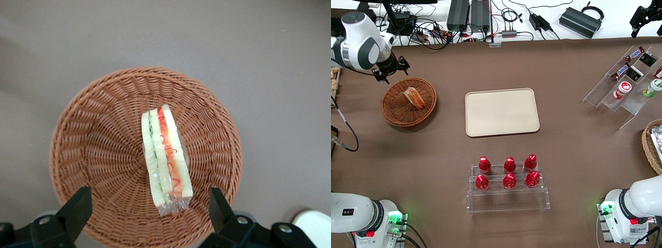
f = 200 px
Relative to the hand, does the basket seen at (x=98, y=155) fall on the left or right?
left
The sandwich seen at (x=166, y=157): left or right of the hand?
right
Give the along-axis distance from the fingertip plane to the basket seen at (x=98, y=155). I need it in cm.
17.9 cm
How far must you still advance to be level with the sandwich seen at (x=166, y=157)? I need it in cm.
9.3 cm
